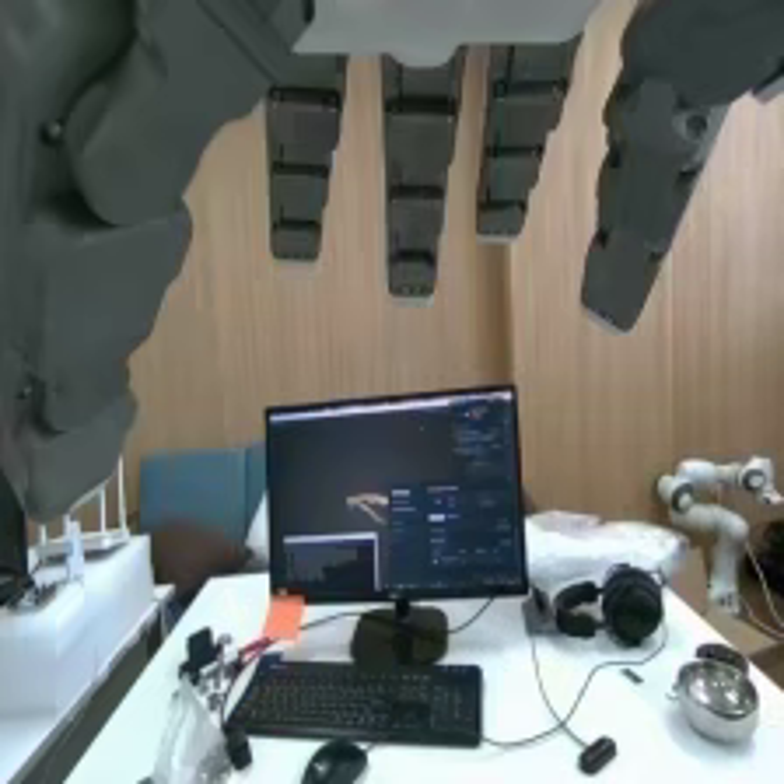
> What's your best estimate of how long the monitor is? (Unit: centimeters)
Roughly 52.4 cm
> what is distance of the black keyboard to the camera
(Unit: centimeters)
Roughly 84.7 cm
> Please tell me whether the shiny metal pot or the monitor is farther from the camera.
The monitor
